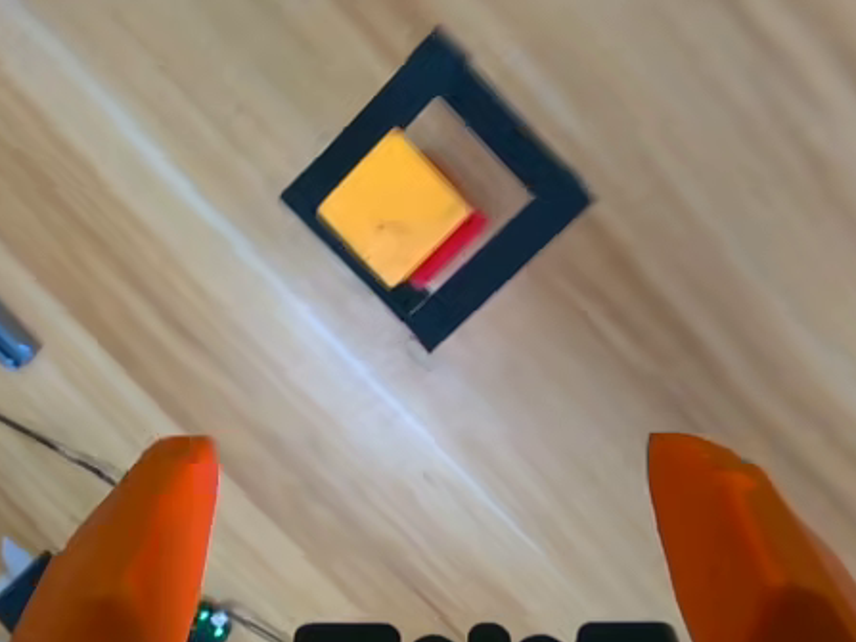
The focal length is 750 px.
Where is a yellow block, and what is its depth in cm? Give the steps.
Pixel: (391, 211)
Edges: (353, 250), (435, 167)
Span in pixels = √((435 − 353)² + (250 − 167)²) = 117 px
Actual span ≈ 4.1 cm
Depth = focal length × actual span ÷ span in pixels = 750 × 4.1 ÷ 117 = 26.3 cm
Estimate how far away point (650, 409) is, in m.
0.351
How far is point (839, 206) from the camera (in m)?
0.320
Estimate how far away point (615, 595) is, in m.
0.374
